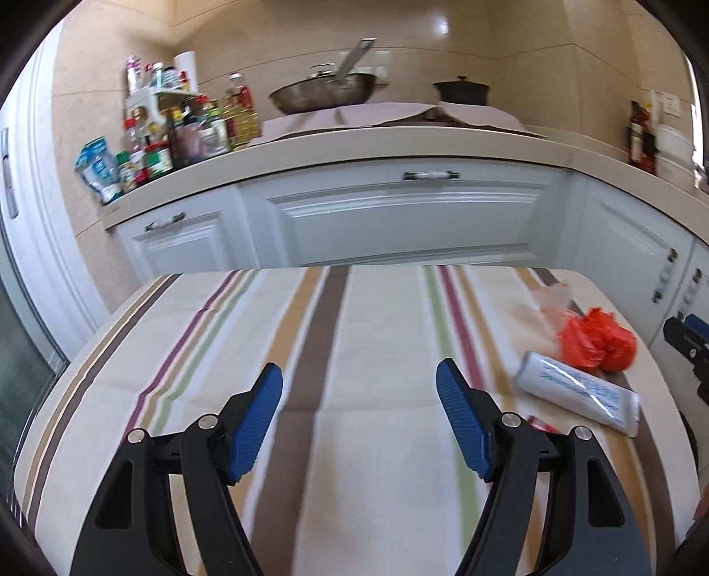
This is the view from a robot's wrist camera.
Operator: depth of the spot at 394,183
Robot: 51.0 cm.
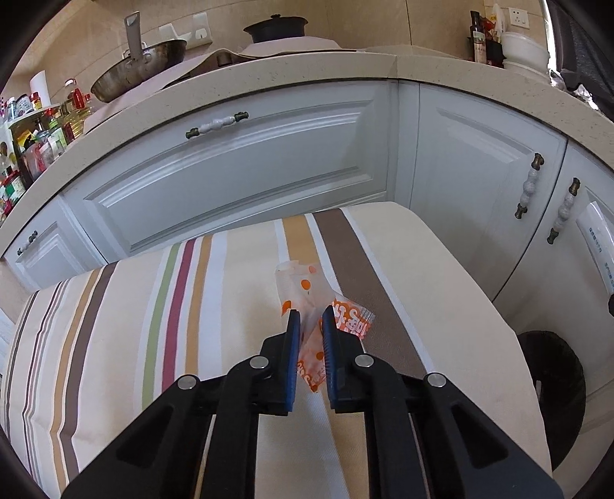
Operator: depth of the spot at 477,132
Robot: 30.0 cm.
